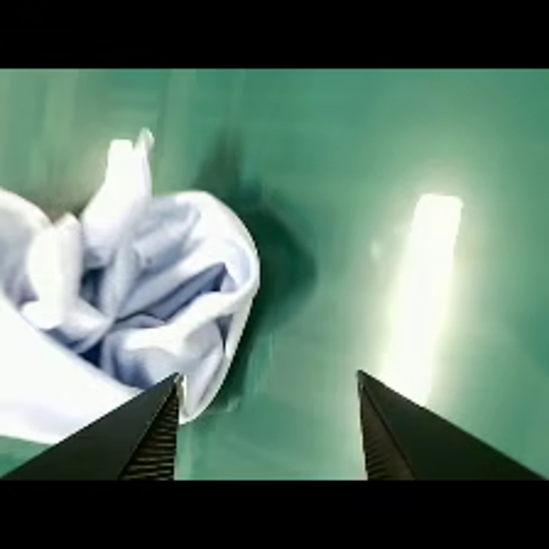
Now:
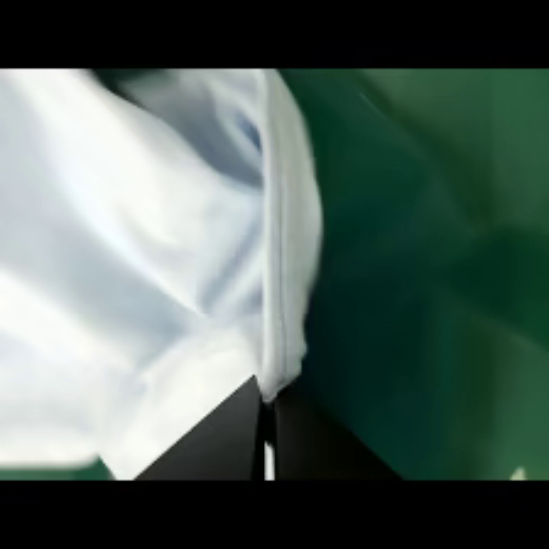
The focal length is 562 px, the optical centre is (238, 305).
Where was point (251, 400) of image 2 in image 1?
on the gripper
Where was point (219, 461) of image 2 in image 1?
on the gripper
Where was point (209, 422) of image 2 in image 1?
on the gripper
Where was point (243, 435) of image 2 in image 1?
on the gripper
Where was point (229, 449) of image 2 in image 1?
on the gripper
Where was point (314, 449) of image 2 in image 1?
on the gripper
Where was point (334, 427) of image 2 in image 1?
on the gripper
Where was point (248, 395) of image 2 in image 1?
on the gripper
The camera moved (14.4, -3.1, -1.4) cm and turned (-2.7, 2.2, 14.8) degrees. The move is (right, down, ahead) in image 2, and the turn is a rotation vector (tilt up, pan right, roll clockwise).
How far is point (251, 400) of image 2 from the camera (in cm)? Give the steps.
Same point in image 1: it moves with the camera, so can't triangulate
Depth: about 14.5 cm
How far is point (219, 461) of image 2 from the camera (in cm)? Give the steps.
Same point in image 1: it moves with the camera, so can't triangulate
Depth: about 11.0 cm
